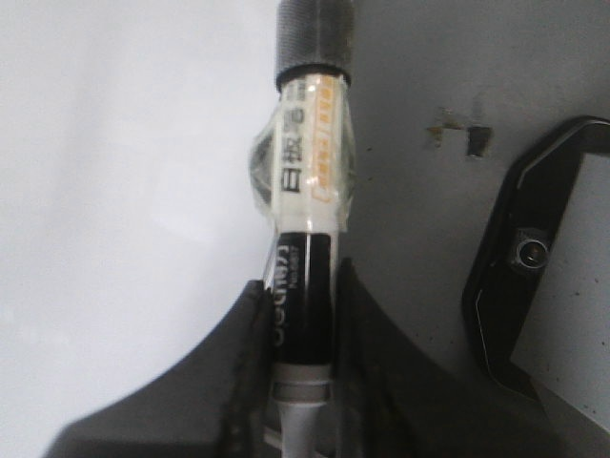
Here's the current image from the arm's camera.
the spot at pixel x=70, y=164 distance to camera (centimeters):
29.8
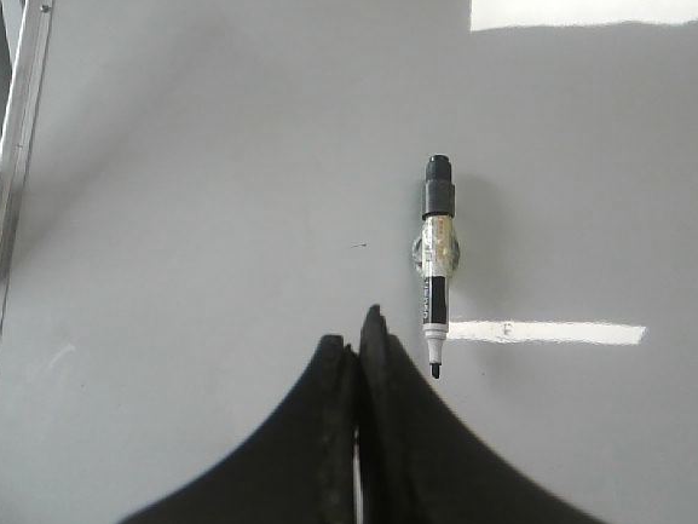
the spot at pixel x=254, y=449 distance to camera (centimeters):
7.8
